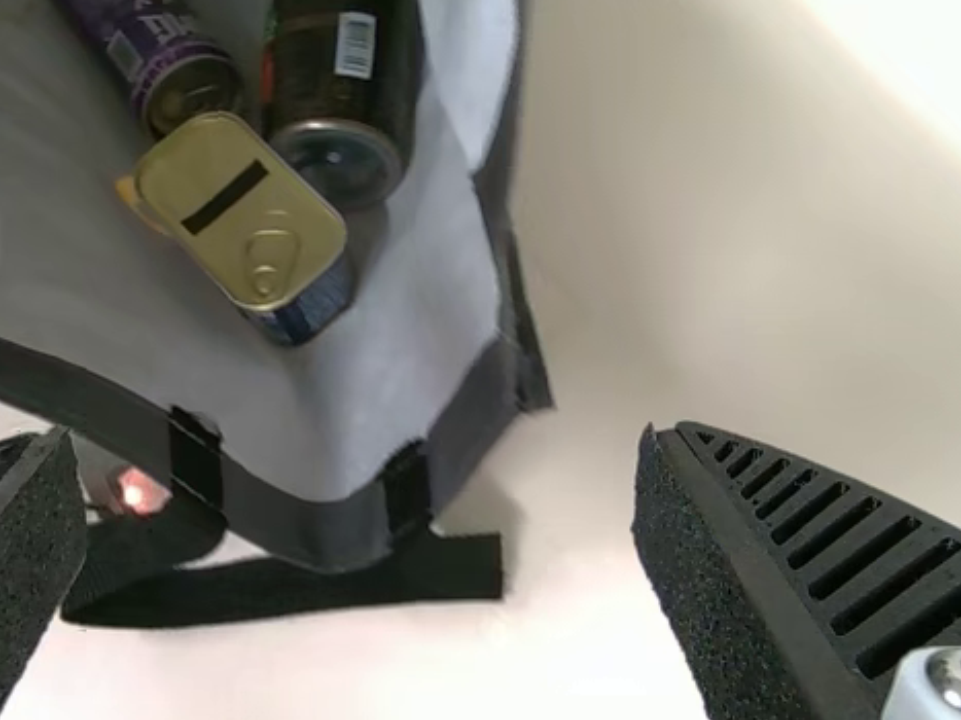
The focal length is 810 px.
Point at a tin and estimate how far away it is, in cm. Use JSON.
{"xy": [245, 214], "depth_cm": 33.8}
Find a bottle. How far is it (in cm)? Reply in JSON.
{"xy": [346, 38], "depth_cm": 34.7}
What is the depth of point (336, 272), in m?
0.335
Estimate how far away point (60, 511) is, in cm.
10.9
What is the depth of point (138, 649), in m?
0.324
